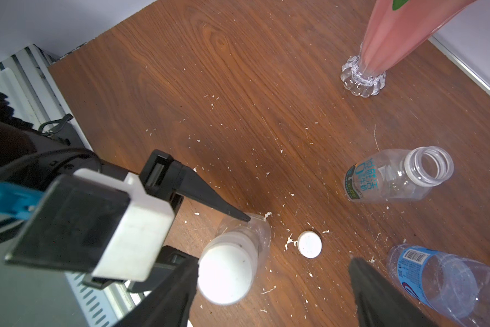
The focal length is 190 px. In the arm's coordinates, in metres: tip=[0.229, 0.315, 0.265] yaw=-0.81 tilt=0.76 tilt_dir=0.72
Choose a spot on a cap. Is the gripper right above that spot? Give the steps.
Cap: pixel (225, 270)
Going straight down, the gripper lands at: (260, 236)
Gap right in the image ≈ -0.027 m
Gap up in the image ≈ -0.009 m
Image right, in the arm's axes = (cos(yaw), sin(yaw)) = (cos(-0.81), sin(-0.81)) = (0.689, -0.724)
Image up, in the arm's axes = (-sin(yaw), cos(yaw)) = (0.724, 0.689)
Move = gap right * image right + gap up * image up = -0.027 * (0.689, -0.724) + (-0.009) * (0.724, 0.689) = (-0.025, 0.013) m
New position = tip + move = (0.229, 0.315) + (-0.025, 0.013) = (0.204, 0.328) m
Distance to move = sqrt((-0.025)^2 + 0.013^2) = 0.028 m
Lined up (within 0.02 m)? 0.028 >= 0.02, so no
